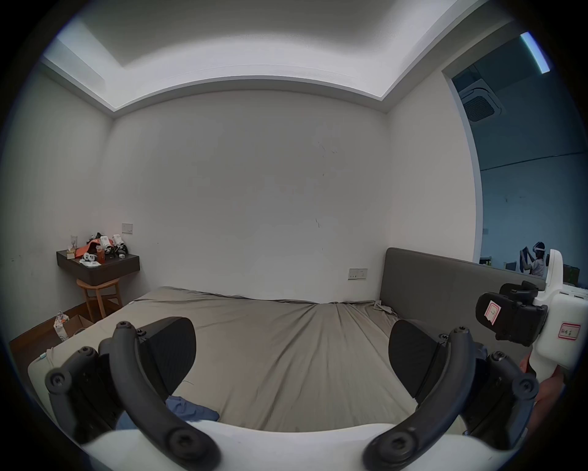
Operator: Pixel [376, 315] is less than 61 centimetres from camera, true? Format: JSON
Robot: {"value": false}
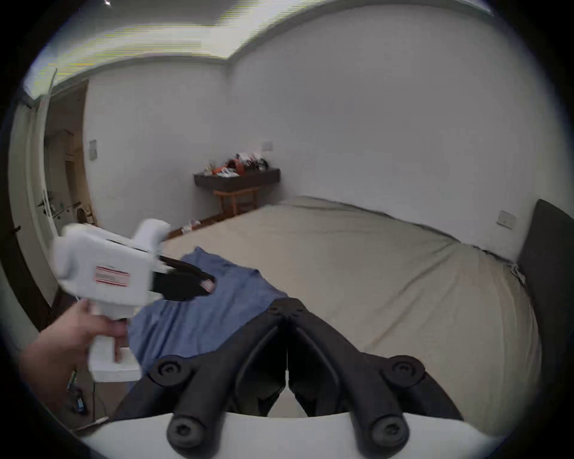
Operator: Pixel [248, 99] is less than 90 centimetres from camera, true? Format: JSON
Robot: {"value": false}
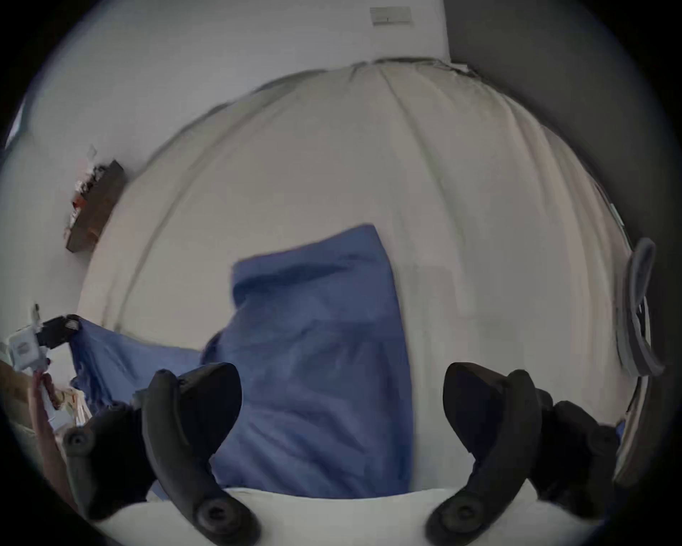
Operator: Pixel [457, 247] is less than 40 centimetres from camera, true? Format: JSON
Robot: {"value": true}
